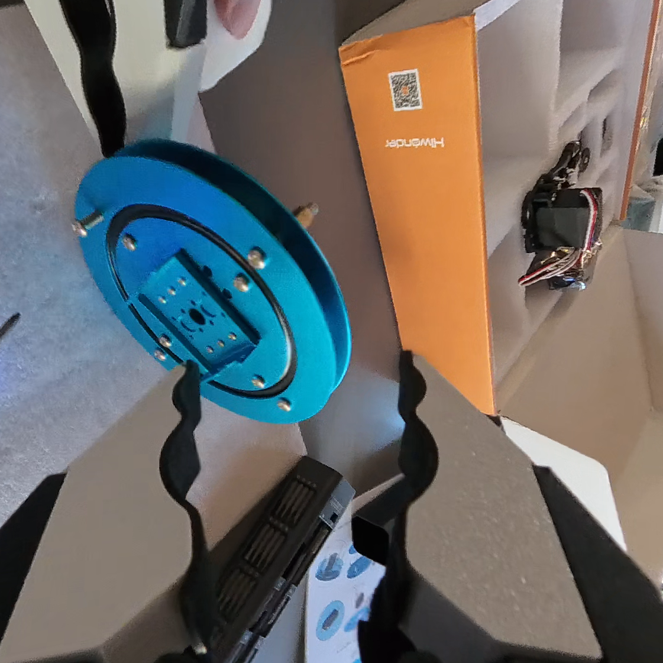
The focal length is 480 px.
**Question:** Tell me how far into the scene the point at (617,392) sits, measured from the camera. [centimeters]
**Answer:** about 60.9 centimeters

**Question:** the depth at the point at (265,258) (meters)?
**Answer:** about 0.145 meters

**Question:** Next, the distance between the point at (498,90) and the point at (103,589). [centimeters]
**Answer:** about 44.1 centimeters

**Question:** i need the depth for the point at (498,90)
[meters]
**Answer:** about 0.411 meters

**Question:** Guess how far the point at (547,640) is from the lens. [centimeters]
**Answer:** about 5.9 centimeters

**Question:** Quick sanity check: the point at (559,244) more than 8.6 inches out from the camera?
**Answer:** yep

